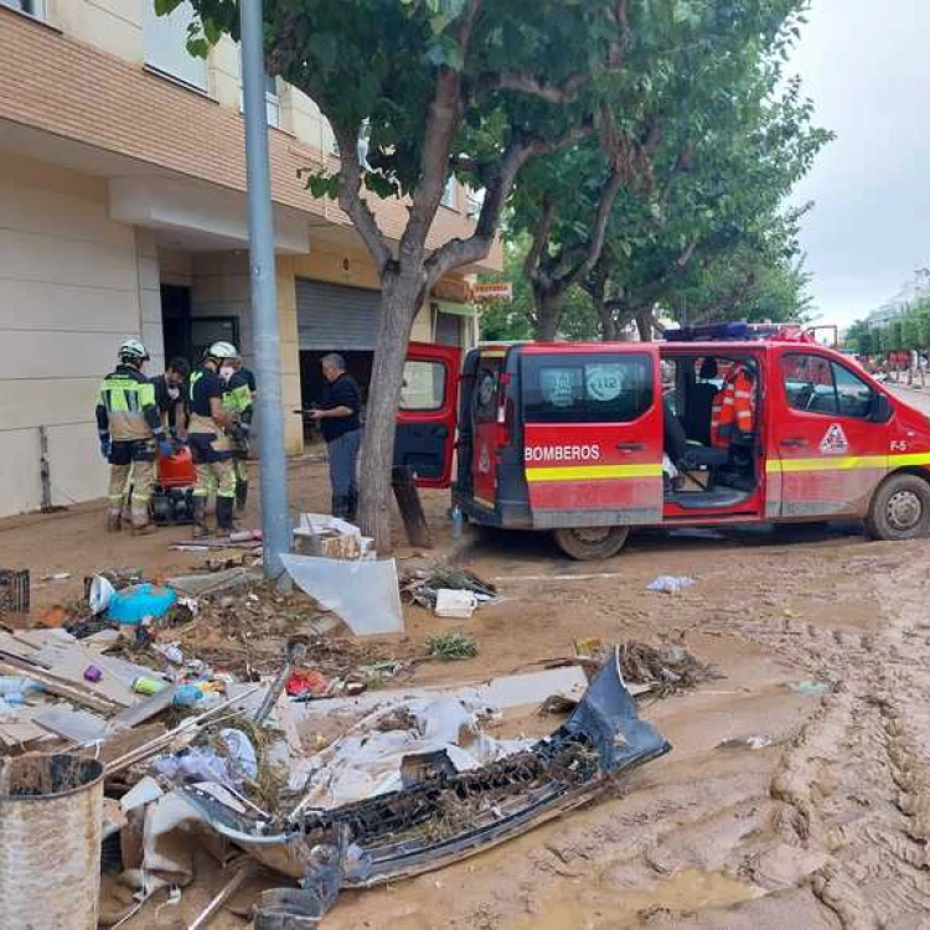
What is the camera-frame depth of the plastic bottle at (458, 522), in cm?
922.7
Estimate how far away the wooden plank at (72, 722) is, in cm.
425.0
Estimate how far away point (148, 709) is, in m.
4.49
